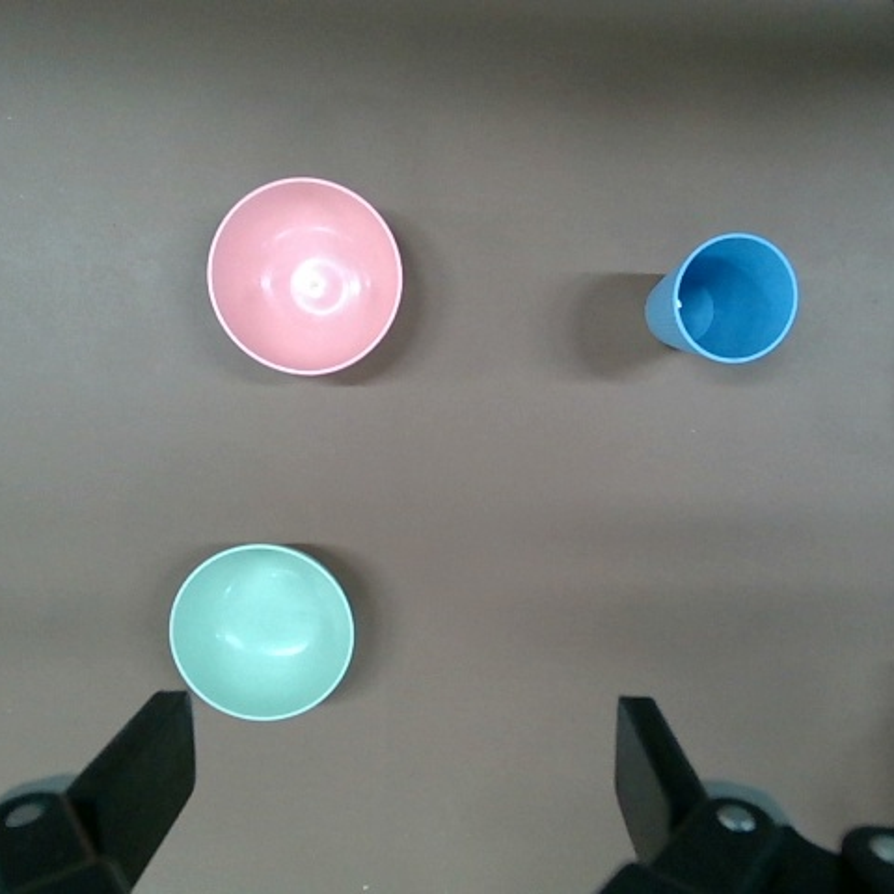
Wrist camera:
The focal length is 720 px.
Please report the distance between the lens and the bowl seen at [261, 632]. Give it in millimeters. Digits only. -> 580
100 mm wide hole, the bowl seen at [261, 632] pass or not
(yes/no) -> No.
